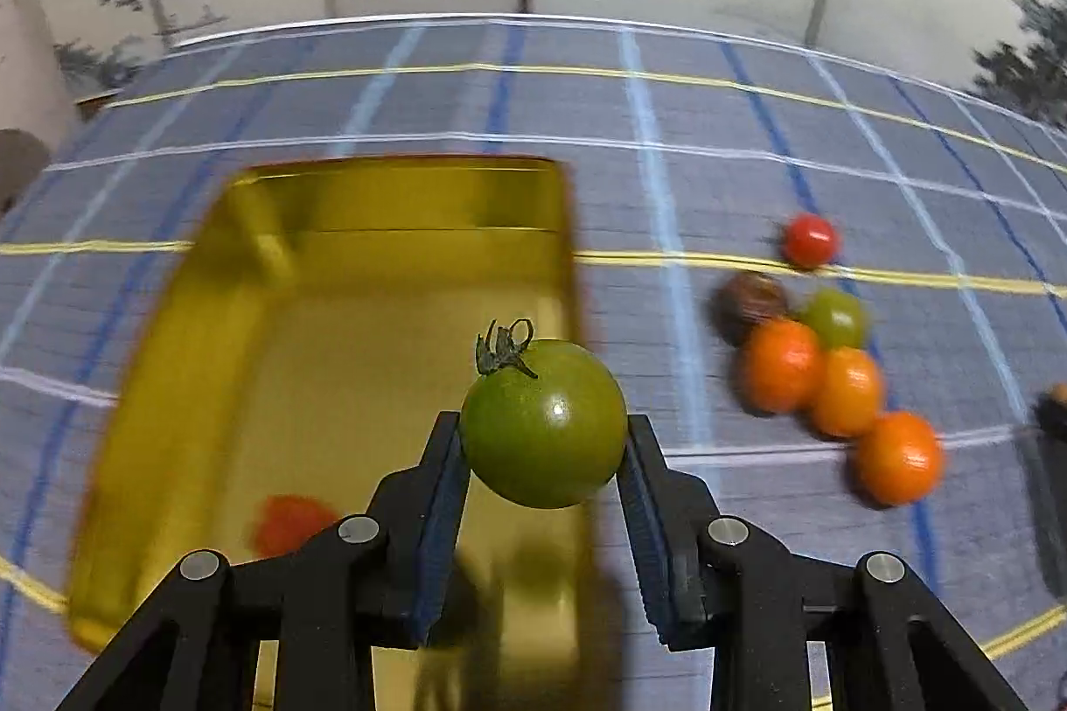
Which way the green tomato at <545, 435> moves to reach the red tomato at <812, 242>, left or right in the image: right.
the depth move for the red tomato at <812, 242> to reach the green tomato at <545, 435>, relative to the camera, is closer
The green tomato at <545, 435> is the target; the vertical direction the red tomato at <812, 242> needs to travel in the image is down.
